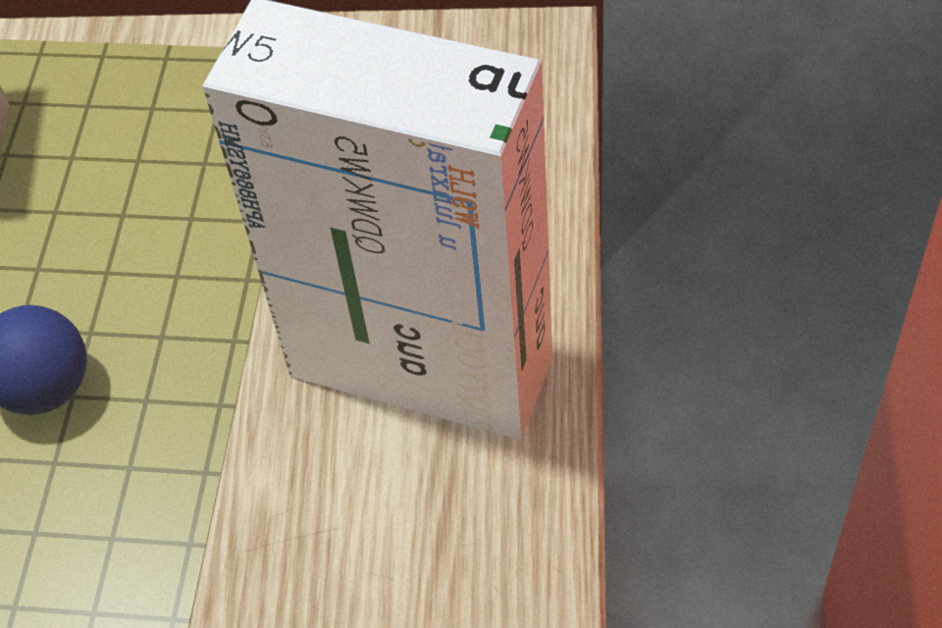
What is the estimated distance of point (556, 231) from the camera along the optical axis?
622 millimetres

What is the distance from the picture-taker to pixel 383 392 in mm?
577

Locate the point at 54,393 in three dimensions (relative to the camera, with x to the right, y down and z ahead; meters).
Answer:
(-0.148, 0.028, 0.568)

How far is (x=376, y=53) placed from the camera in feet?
1.51

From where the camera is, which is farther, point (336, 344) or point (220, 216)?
point (220, 216)

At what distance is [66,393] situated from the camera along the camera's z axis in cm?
57.3

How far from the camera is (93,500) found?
0.57 meters

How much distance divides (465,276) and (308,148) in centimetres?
6.5

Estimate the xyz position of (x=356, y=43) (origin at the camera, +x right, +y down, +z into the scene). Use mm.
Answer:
(-33, -78, 463)

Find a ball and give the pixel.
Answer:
(38, 359)

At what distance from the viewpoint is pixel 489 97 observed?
448mm

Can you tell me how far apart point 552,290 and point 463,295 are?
108 millimetres

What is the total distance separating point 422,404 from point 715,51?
1025mm

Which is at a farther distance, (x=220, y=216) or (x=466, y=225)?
(x=220, y=216)

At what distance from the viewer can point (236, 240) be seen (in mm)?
628

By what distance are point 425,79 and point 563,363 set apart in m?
0.17

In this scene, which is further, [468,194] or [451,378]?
[451,378]

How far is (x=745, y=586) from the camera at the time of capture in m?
1.23
